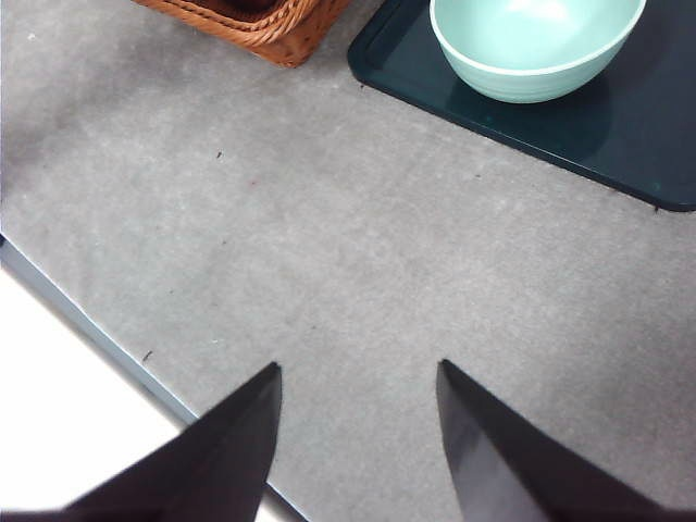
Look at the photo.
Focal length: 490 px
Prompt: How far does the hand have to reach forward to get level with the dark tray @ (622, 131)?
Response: 20.5 centimeters.

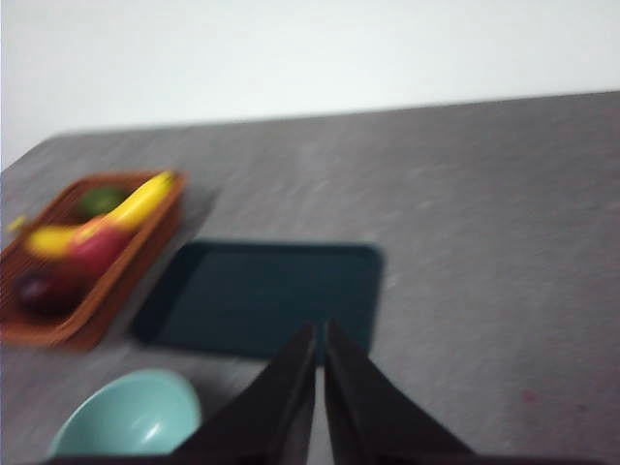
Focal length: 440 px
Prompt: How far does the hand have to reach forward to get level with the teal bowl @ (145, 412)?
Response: 19.8 centimeters.

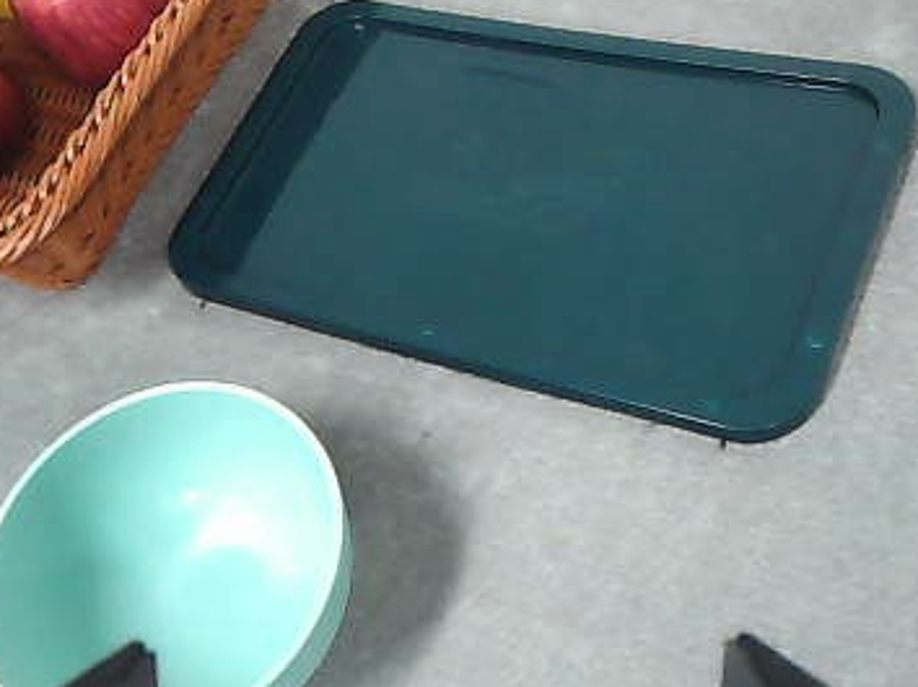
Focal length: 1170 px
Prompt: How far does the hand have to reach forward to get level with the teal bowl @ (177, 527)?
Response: 26.4 centimeters.

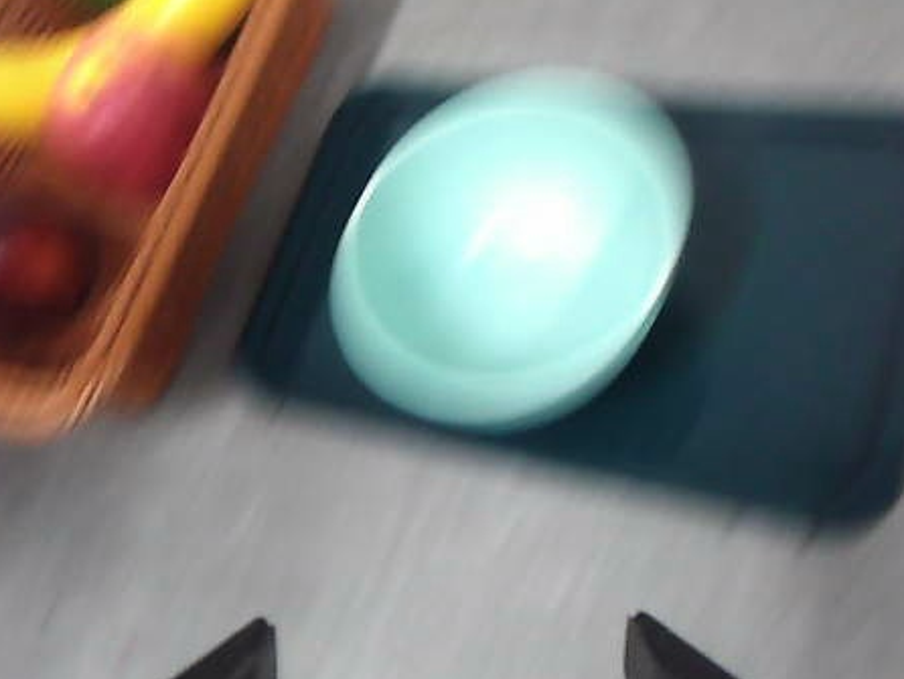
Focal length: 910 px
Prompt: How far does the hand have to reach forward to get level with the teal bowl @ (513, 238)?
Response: 27.2 centimeters.

